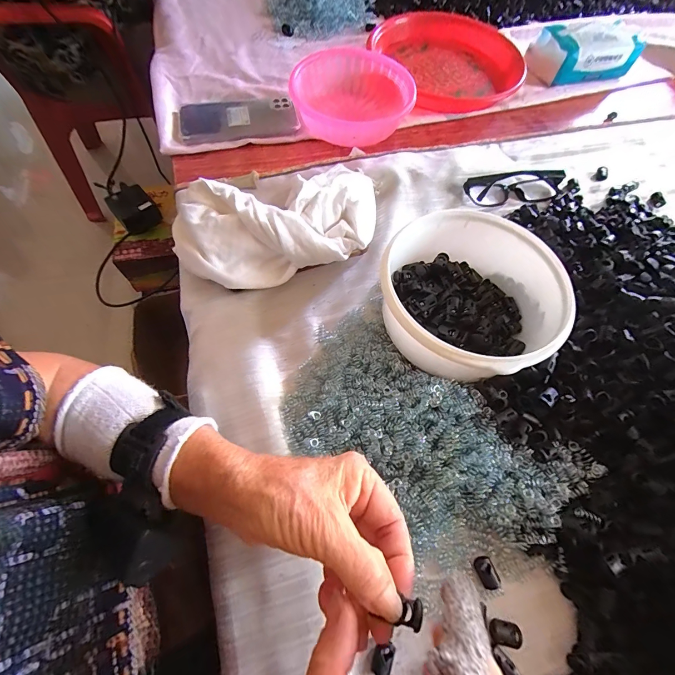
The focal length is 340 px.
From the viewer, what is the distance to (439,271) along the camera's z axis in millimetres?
354

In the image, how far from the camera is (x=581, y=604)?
0.261m

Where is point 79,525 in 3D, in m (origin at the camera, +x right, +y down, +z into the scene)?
(-0.170, 0.123, 0.232)

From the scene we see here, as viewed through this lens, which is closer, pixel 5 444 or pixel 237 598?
pixel 5 444

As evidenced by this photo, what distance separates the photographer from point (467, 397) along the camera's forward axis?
0.295 metres

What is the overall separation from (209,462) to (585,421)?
0.284 metres

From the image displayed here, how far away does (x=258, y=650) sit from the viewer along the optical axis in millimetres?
249

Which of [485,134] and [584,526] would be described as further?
[485,134]

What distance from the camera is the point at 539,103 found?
53.8 centimetres

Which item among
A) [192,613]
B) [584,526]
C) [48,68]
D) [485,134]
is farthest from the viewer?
[48,68]

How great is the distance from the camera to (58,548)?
0.218m

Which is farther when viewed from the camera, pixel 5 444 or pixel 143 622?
pixel 143 622

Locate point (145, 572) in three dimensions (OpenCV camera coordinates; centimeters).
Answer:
(-11.6, 14.2, 21.4)

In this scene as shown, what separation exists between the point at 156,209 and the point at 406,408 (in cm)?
81.1

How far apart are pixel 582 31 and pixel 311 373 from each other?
27.14 inches

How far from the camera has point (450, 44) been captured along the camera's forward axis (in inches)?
23.75

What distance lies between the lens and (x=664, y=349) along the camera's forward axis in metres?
0.266

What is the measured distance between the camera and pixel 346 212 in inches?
14.02

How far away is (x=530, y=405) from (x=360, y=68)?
54.0 cm

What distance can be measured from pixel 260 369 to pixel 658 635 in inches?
13.76

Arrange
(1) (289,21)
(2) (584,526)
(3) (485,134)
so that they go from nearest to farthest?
(2) (584,526), (3) (485,134), (1) (289,21)

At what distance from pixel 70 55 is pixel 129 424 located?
2.668ft

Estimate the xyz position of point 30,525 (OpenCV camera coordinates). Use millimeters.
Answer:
(-176, 107, 202)
